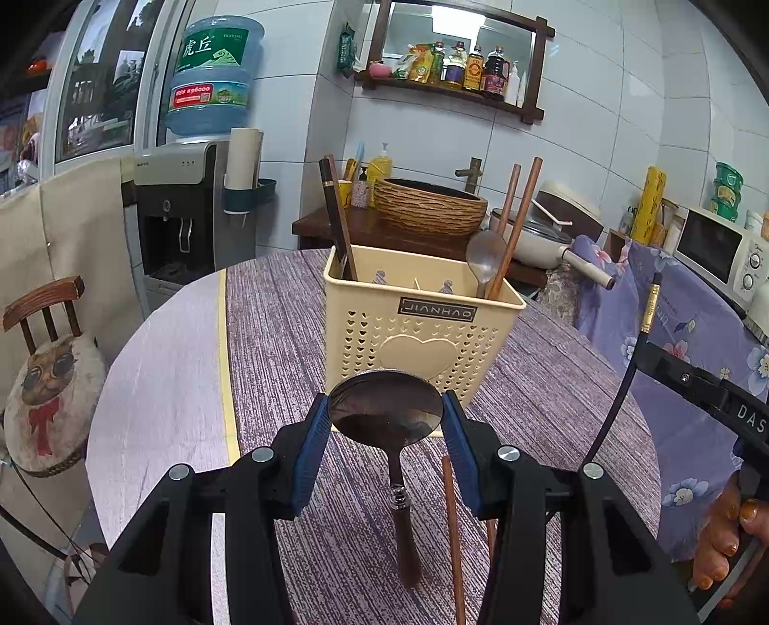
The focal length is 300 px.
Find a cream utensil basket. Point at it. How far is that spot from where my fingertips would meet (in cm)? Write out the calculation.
Where the fingertips would meet: at (385, 399), depth ≈ 13.1 cm
Cream utensil basket: at (418, 332), depth ≈ 19.8 cm
Forward = object depth - fingertip depth = 19.8 - 13.1 = 6.7 cm
Right of the fingertips ≈ 2.3 cm
Down from the fingertips ≈ -2.8 cm
Straight-line distance = √(forward² + right² + down²) = √(6.7² + 2.3² + (-2.8)²) = 7.6 cm
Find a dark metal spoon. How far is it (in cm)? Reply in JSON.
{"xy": [386, 409], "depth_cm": 10.8}
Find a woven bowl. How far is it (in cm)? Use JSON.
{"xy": [428, 207], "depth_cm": 77.5}
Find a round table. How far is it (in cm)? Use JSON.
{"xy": [159, 385], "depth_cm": 24.6}
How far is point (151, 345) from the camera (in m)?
0.29
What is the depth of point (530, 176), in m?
0.21
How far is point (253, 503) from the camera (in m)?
0.06
